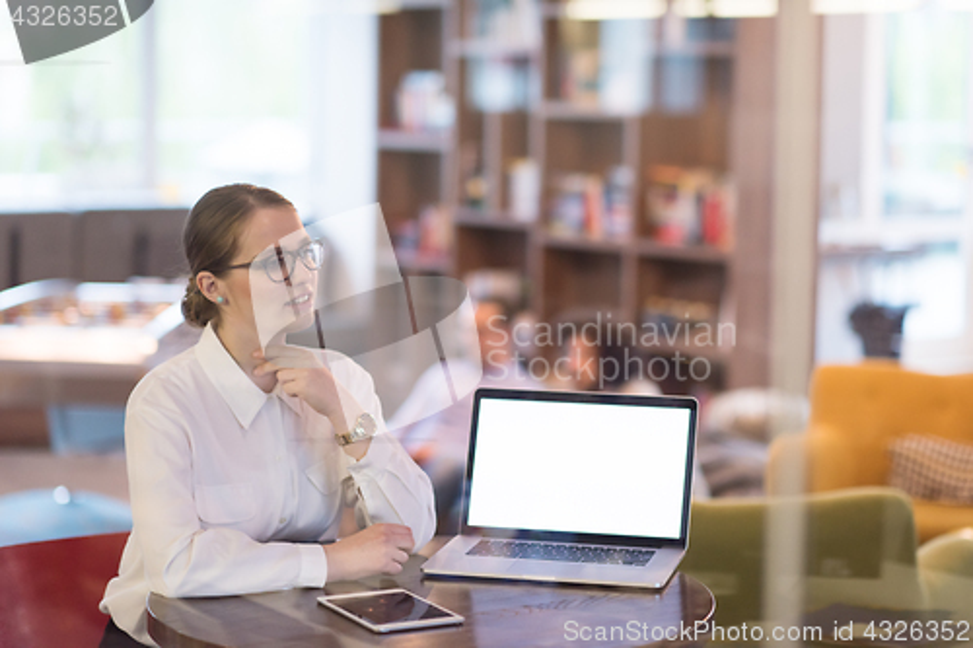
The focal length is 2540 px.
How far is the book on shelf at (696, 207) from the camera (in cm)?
798.8
